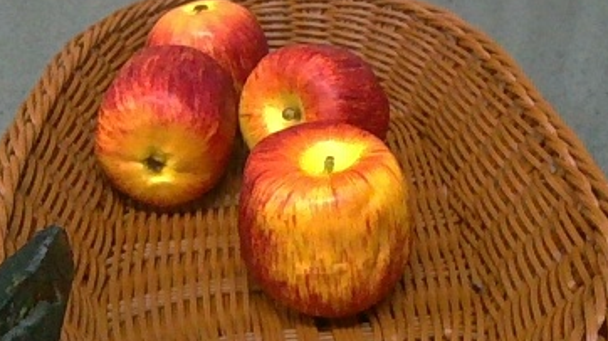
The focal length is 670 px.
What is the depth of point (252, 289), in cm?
27.9
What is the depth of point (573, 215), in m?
0.250
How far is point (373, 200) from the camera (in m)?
0.242
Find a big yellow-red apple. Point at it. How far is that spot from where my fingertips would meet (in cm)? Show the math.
Where the fingertips would meet: at (340, 236), depth ≈ 10.2 cm
Big yellow-red apple: at (324, 229), depth ≈ 23.8 cm
Forward = object depth - fingertip depth = 23.8 - 10.2 = 13.6 cm
Right of the fingertips ≈ 0.6 cm
Down from the fingertips ≈ 2.6 cm
Distance = sqrt(forward^2 + right^2 + down^2) = sqrt(13.6^2 + 0.6^2 + 2.6^2) = 13.9 cm
